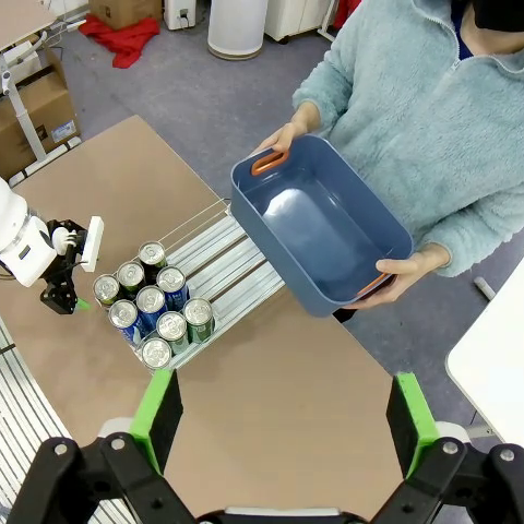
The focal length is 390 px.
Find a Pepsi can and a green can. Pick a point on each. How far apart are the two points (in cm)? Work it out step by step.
Pepsi can: at (123, 316), depth ≈ 64.4 cm
Green can: at (199, 317), depth ≈ 66.7 cm
Offset in the image plane ≈ 13.1 cm
Depth offset = 66.7 - 64.4 = 2.3 cm
Distance = √(offset in the image plane² + depth offset²) = √(13.1² + 2.3²) = 13.3 cm
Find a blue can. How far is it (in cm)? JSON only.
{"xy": [151, 302], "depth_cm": 66.3}
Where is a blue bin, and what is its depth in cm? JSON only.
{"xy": [308, 212], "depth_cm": 70.7}
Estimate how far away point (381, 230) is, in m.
0.668
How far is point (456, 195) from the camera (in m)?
0.633
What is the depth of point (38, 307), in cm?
76.0
